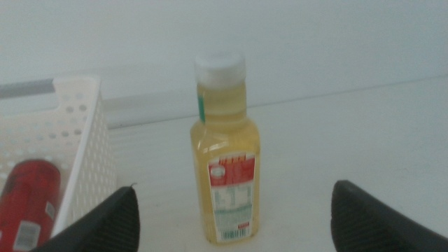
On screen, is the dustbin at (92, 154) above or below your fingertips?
Above

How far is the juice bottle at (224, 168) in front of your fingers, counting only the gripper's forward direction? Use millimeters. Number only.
139

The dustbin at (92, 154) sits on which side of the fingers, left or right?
left

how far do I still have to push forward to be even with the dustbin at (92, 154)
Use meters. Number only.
0.154

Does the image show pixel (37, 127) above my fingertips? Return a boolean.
True

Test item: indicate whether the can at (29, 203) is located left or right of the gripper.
left

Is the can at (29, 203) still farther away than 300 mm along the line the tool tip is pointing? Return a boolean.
False

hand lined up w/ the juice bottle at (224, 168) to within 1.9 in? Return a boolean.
False

